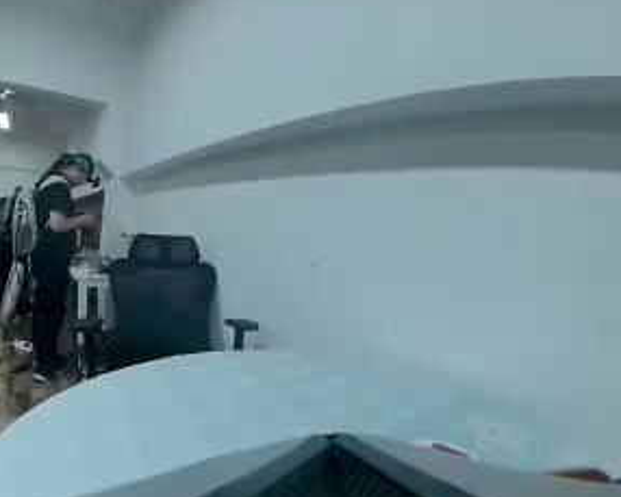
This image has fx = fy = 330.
How far away does the black office chair near 159,300 sit from the point where this was shot? Use metres. Leave out the unit. Answer: 1.48
